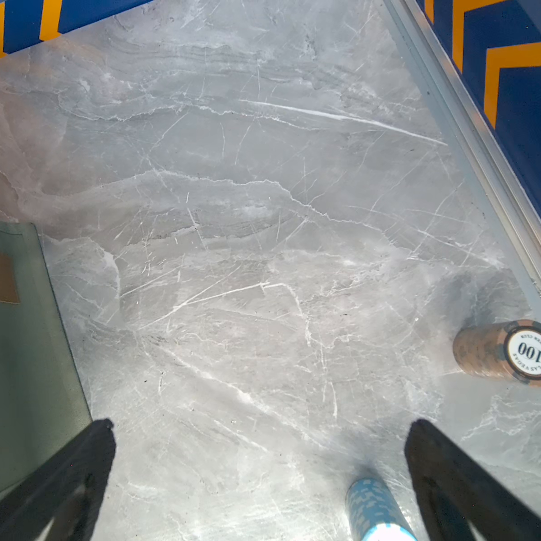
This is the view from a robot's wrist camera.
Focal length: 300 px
Laterally, the blue camouflage cylinder lies away from the gripper tips by 0.074m right.
In this camera frame, the fingers aim at the blue camouflage cylinder once they move down.
For the fingertips to be even with the blue camouflage cylinder, the arm must advance 0.041m.
